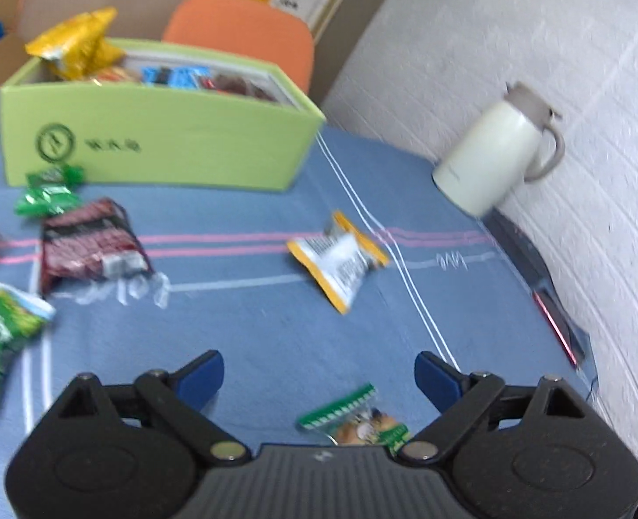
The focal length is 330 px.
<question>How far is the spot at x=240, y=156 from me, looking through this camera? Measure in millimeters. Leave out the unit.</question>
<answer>272</answer>
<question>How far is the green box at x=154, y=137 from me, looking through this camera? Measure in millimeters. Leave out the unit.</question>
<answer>222</answer>
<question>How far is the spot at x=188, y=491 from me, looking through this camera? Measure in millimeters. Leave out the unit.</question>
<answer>45</answer>
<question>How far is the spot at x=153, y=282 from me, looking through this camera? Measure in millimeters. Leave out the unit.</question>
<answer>196</answer>
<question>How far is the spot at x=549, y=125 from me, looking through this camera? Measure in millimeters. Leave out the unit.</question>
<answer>422</answer>
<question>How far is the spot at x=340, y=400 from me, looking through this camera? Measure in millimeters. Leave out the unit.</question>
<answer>195</answer>
